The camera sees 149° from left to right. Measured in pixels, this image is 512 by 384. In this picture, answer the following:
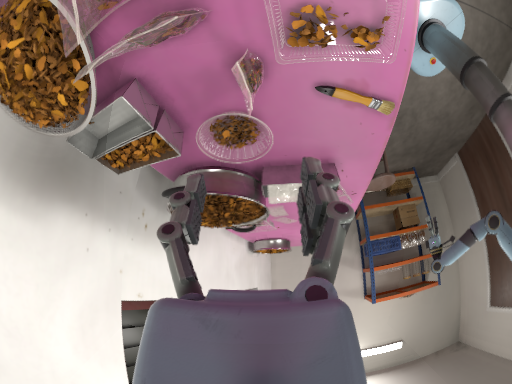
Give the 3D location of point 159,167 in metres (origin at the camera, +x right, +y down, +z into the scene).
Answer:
(-0.314, -0.080, 0.574)

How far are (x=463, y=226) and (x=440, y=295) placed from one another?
0.97 metres

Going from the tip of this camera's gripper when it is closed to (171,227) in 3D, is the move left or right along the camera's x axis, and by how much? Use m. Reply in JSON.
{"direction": "left", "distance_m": 0.043}

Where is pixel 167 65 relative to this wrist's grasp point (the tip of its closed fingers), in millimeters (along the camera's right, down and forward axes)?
(-153, -219, 121)

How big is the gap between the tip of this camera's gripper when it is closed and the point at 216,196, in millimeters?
459

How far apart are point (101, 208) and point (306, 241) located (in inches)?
25.49

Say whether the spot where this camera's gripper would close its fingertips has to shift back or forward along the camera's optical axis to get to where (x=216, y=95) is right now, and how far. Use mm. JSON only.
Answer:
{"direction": "forward", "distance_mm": 197}

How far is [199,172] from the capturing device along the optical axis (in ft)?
1.86

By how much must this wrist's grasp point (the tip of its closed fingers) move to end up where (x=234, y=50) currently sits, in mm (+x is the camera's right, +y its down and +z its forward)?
(-32, -226, 110)

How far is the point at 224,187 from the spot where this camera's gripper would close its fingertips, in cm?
41.2

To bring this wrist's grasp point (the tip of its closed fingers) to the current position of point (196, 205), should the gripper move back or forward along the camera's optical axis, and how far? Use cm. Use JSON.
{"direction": "back", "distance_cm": 2.9}

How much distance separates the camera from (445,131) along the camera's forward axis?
1.25 m

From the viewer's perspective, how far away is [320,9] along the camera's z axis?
0.581 ft

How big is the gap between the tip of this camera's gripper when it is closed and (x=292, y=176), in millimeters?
433

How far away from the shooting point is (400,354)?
4.448 ft

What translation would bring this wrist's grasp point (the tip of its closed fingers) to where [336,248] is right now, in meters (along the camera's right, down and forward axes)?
(0.036, 0.027, -0.072)

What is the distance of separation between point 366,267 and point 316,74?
2.45 m

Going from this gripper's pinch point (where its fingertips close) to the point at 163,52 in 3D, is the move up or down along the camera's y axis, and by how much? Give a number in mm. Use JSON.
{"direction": "up", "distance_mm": 231}

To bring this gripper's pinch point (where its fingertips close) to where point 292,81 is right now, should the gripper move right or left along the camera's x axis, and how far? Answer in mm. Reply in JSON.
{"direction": "right", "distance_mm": 71}

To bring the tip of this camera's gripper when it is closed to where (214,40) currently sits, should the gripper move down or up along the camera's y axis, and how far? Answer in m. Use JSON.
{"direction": "up", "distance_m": 0.235}
